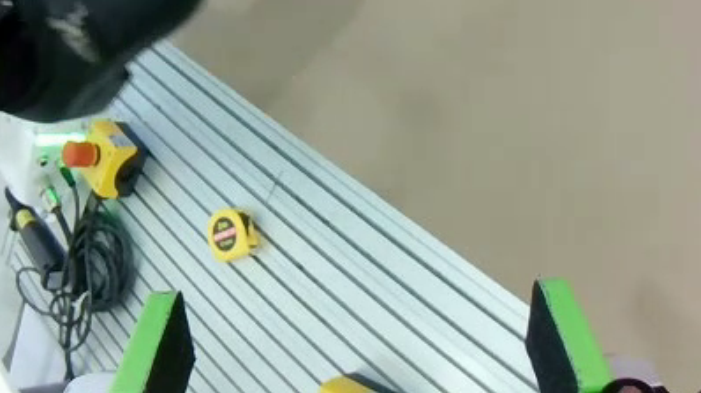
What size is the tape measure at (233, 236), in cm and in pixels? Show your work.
True span: about 5.8 cm
Endpoints: (233, 208), (233, 259)
Span in the image = 259 - 208 = 51 px
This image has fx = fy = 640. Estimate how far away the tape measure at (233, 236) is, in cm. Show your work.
Depth = focal length * true span / span in the image = 640 * 5.8 / 51 = 72.8 cm
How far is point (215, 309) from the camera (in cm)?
74.2
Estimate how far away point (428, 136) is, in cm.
44.3
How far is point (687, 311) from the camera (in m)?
0.331
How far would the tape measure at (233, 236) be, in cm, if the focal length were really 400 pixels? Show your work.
Depth = focal length * true span / span in the image = 400 * 5.8 / 51 = 45.5 cm
